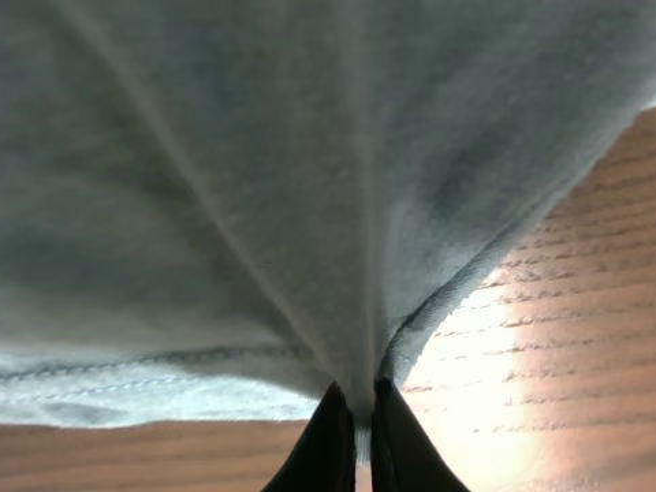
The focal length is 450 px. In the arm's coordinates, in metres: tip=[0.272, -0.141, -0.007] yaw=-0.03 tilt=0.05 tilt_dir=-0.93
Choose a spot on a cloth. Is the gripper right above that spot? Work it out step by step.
Cloth: at (237, 178)
Spot straight below the gripper: (358, 387)
Gap right in the image ≈ -0.021 m
Gap up in the image ≈ 0.050 m
Image right, in the arm's axes = (cos(yaw), sin(yaw)) = (cos(-0.03), sin(-0.03)) = (1.000, -0.030)
Image up, in the arm's axes = (-sin(yaw), cos(yaw)) = (0.030, 1.000)
Move = gap right · image right + gap up · image up = -0.021 · (1.000, -0.030) + 0.050 · (0.030, 1.000) = (-0.019, 0.051) m
Target = tip + move = (0.272, -0.141) + (-0.019, 0.051) = (0.253, -0.090) m
Distance to move = √((-0.019)² + 0.051²) = 0.054 m
Lined up (within 0.02 m)? 0.054 ≥ 0.02, so no
